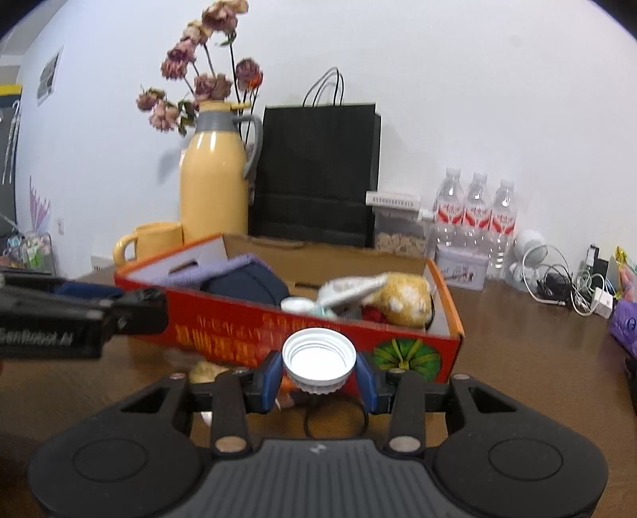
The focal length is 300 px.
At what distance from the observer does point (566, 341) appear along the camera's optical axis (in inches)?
12.87

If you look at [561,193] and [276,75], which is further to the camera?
[276,75]

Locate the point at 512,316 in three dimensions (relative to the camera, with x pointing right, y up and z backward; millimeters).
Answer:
(314, -47, -405)

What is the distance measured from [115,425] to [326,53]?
2.619ft

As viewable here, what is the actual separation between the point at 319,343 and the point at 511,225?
57.1 centimetres

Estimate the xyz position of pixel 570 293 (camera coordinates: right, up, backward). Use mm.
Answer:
(543, -13, -469)

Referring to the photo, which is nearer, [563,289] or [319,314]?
[319,314]

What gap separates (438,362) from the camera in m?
0.198

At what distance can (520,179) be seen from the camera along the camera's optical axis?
526mm

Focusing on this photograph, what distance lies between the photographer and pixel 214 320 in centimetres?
23.2

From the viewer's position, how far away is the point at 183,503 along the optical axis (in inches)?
1.43

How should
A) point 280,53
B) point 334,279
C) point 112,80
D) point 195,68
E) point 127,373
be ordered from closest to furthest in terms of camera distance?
point 127,373 < point 334,279 < point 280,53 < point 195,68 < point 112,80

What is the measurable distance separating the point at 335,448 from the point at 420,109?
697 millimetres

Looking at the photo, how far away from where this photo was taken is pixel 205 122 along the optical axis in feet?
1.540

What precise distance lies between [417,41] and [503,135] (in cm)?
30.0

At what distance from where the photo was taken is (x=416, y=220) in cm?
50.7

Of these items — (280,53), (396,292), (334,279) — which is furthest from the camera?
(280,53)

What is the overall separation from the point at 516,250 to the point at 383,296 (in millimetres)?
455

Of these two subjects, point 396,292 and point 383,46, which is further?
point 383,46

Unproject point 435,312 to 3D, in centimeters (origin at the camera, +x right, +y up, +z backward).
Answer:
(11.6, -2.5, -27.8)

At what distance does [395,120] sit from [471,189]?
22.9 cm

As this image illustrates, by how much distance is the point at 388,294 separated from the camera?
0.286 meters

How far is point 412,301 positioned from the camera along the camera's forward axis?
28.1cm
